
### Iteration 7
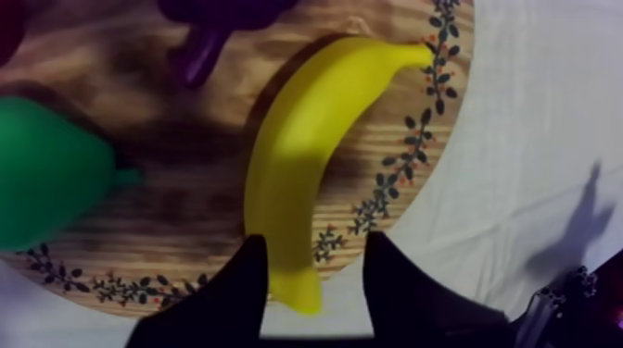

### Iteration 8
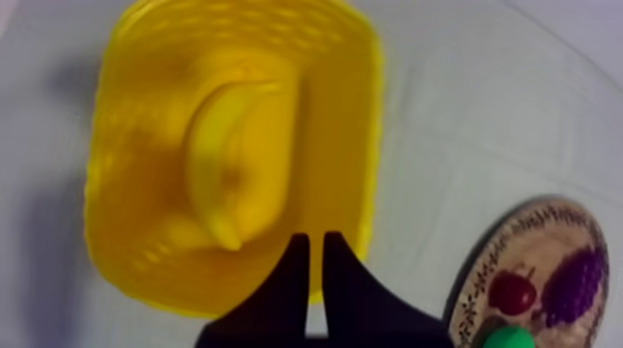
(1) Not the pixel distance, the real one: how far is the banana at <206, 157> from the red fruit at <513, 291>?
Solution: 35.5 centimetres
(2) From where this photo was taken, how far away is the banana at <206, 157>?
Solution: 32.1 centimetres
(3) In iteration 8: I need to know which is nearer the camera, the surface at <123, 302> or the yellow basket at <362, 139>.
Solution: the yellow basket at <362, 139>
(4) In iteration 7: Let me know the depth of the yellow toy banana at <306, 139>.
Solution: 14.8 centimetres
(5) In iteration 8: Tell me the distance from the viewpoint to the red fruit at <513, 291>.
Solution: 34.1 centimetres
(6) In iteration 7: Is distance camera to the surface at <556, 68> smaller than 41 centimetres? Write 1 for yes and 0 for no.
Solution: 1
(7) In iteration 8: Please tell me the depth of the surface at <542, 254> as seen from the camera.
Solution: 37.4 centimetres
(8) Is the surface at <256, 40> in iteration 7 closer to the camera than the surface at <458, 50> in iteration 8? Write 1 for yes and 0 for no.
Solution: 1
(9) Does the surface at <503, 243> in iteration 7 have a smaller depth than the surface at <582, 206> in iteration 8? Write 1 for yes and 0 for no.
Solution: 1
